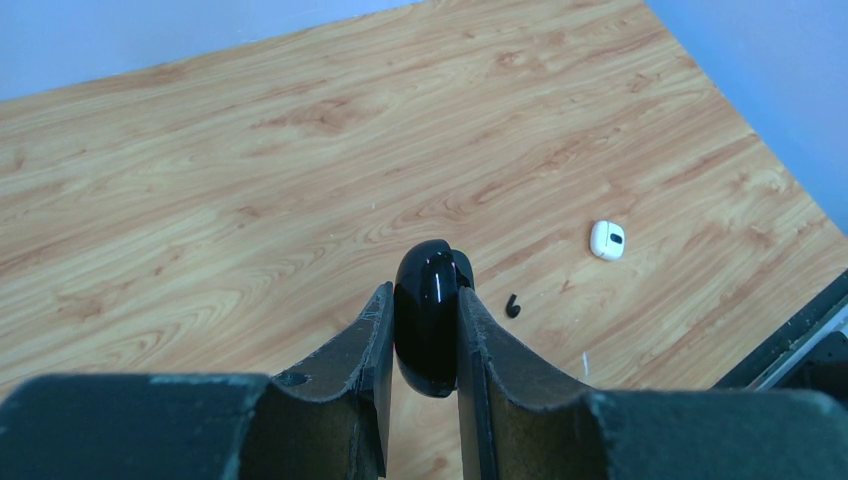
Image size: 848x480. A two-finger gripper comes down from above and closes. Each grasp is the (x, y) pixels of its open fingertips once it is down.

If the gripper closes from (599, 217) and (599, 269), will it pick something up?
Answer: Yes

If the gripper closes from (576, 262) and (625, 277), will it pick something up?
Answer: No

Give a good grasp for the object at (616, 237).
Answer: [[600, 218], [606, 269]]

